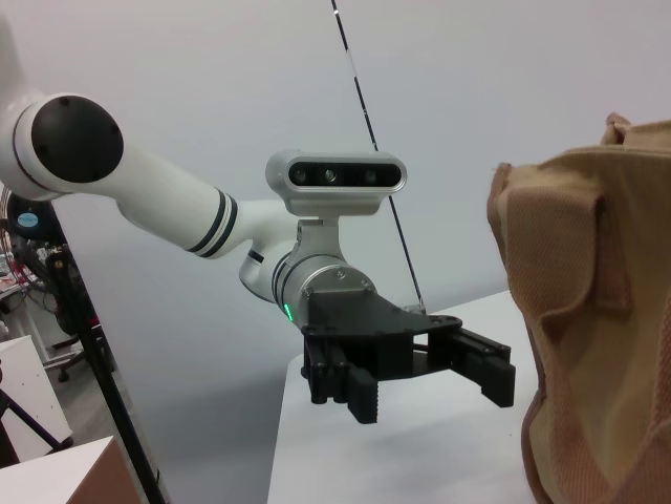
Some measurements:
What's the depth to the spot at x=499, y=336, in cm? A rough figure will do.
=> 69
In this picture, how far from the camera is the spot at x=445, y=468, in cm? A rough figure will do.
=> 48
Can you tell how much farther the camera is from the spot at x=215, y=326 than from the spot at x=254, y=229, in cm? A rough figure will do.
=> 26
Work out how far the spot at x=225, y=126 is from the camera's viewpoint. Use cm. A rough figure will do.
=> 80
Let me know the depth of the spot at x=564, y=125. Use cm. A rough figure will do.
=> 81
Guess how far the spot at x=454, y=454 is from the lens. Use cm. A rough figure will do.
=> 50
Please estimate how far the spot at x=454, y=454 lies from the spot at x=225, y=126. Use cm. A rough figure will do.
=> 50
